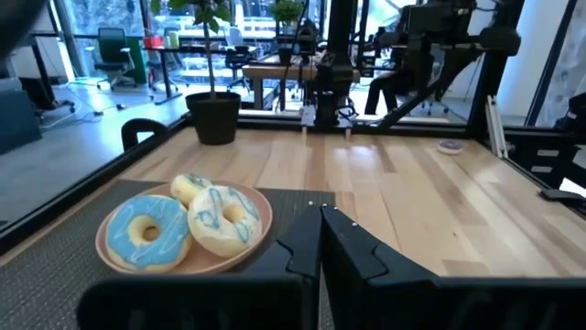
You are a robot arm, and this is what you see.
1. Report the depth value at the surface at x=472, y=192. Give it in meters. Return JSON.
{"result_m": 0.477}
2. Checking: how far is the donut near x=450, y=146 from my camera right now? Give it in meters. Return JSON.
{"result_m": 0.647}
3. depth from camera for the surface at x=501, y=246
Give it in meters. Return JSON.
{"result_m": 0.356}
